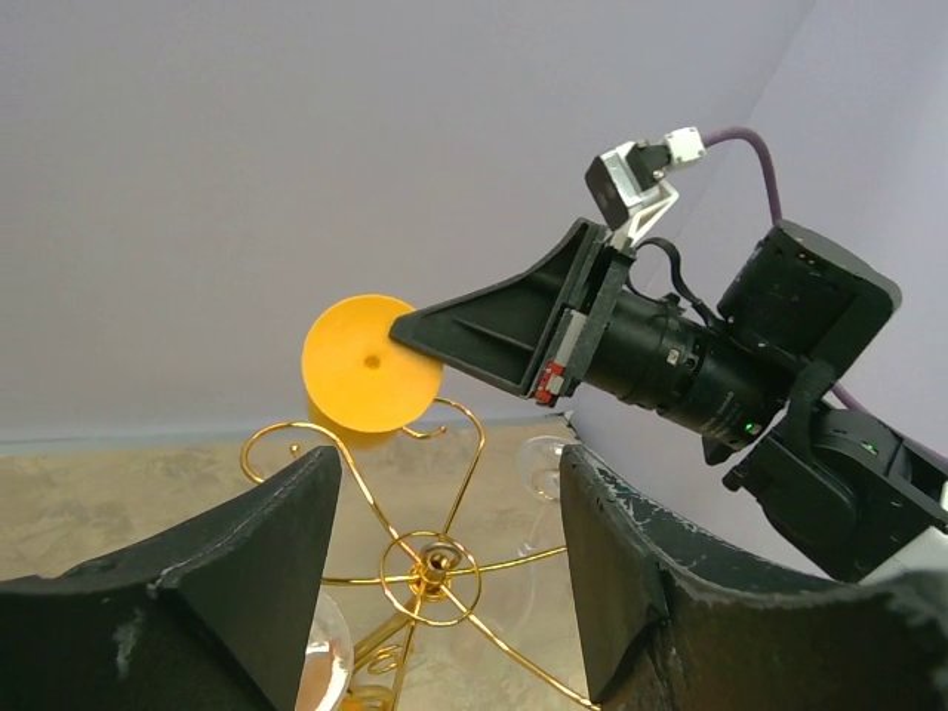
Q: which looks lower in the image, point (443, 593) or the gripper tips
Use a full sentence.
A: Point (443, 593) is lower in the image.
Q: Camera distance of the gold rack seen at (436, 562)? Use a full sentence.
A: Judging by eye, the gold rack seen at (436, 562) is 30.4 centimeters from the camera.
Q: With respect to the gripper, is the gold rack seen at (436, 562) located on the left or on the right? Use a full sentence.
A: The lateral correction needed for the gold rack seen at (436, 562) is to the left.
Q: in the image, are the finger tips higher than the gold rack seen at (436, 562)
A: Yes.
